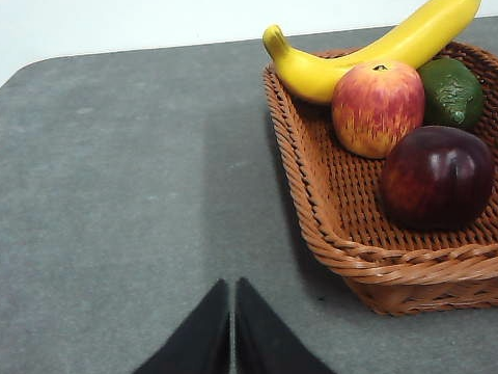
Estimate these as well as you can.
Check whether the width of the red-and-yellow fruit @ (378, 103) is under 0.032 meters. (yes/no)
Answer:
No.
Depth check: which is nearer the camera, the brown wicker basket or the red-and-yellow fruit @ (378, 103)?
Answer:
The brown wicker basket.
